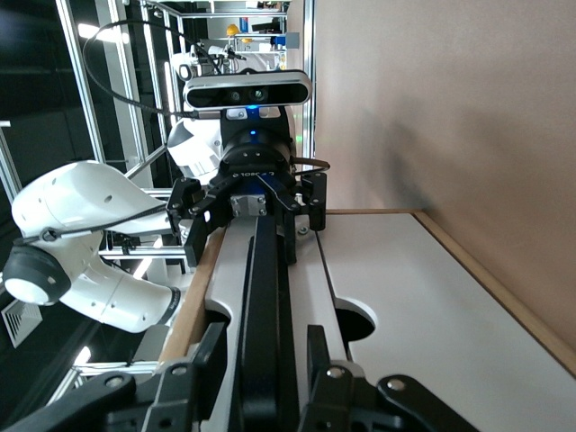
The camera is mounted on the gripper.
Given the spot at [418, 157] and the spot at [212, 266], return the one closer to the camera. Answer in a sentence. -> I'd say the spot at [212, 266].
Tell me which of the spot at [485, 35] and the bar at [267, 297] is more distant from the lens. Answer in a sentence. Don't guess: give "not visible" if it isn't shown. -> The spot at [485, 35] is more distant.
